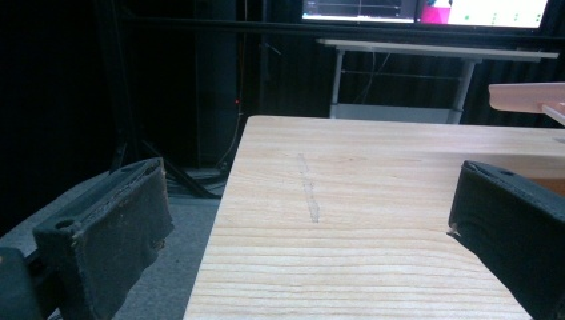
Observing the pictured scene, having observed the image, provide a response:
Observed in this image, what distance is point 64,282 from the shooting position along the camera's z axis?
5.7 centimetres
